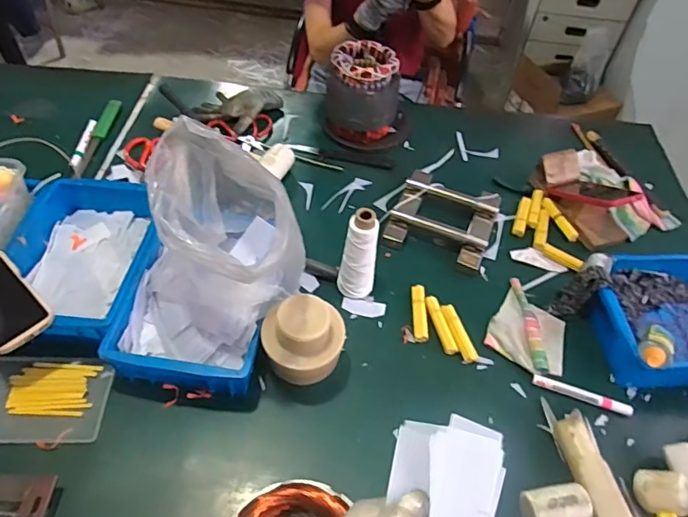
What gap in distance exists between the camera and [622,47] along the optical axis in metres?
2.269

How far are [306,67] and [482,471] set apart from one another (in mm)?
1515

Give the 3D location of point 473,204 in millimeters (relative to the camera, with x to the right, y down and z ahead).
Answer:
(245, -103, 942)

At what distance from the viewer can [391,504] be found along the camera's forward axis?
1.185 ft

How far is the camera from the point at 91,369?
0.730 meters

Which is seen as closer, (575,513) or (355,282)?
(575,513)

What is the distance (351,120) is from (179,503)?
30.30 inches

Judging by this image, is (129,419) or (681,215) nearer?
(129,419)

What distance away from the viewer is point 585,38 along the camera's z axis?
214.5 cm

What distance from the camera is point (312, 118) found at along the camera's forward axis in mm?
1172

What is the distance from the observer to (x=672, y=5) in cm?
205.1

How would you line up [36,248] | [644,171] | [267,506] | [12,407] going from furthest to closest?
[644,171]
[36,248]
[12,407]
[267,506]

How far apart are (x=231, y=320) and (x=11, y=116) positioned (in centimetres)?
78.4

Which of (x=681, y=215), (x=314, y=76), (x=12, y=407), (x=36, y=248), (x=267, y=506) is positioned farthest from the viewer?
(x=314, y=76)

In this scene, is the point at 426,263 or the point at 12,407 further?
the point at 426,263

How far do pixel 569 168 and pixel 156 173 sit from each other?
798 millimetres

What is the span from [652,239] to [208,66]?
92.48 inches

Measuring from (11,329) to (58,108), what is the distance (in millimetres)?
649

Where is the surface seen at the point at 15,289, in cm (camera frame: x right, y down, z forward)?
(-45.7, 4.3, 69.2)

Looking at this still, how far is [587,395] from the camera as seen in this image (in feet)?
2.417

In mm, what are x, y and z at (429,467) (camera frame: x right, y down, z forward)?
(64, 156, 371)

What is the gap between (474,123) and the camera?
118.7 cm

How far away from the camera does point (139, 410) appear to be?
0.695m
